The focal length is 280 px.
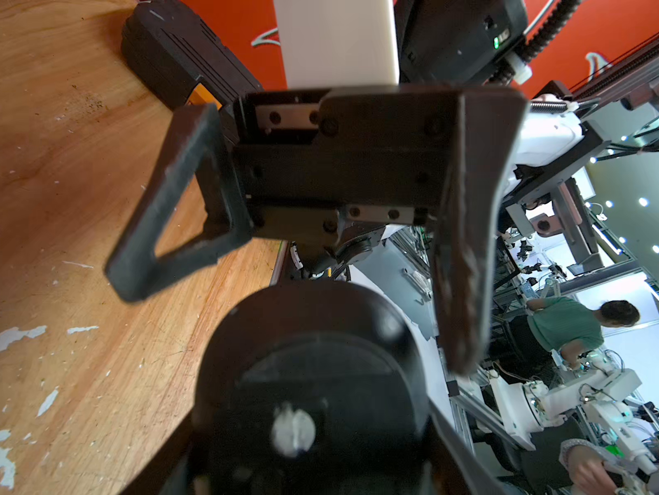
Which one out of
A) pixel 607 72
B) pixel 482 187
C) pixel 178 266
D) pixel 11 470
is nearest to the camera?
pixel 482 187

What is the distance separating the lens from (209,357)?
65 millimetres

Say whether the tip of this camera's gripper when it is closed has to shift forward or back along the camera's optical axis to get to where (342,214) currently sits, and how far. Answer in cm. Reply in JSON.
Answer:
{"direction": "forward", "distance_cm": 3.7}

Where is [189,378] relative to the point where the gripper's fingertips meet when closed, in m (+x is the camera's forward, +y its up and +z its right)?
(0.152, -0.064, -0.122)

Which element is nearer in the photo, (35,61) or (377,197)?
(377,197)

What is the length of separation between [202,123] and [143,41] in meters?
0.344

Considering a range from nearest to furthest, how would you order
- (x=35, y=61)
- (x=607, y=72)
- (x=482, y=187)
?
(x=482, y=187), (x=35, y=61), (x=607, y=72)

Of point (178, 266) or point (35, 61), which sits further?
point (35, 61)

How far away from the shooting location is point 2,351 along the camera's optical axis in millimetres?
167

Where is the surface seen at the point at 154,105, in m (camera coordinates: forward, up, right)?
(0.351, 0.179, -0.236)

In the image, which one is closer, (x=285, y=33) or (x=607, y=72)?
(x=285, y=33)

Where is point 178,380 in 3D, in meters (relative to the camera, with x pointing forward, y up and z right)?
(0.240, -0.111, -0.135)

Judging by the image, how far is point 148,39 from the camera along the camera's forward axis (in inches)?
12.59

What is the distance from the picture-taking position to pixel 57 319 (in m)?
0.194

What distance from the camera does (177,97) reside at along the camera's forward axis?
35.7cm

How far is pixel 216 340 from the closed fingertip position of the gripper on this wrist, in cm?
4.5

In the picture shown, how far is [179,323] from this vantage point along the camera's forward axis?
0.857ft

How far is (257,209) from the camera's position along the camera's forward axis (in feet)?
0.464

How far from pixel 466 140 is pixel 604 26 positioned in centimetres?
66.0

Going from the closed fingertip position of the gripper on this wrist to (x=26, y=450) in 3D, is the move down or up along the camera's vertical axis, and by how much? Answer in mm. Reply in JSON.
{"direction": "down", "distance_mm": 69}

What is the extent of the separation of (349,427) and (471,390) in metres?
0.787

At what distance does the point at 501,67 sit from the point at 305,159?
0.127 metres

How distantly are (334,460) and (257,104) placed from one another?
12.9 cm

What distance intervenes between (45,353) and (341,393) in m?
0.238

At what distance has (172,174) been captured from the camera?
0.296 ft

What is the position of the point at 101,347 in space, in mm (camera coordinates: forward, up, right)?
(208, -73, -180)

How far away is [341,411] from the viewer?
6.3 centimetres
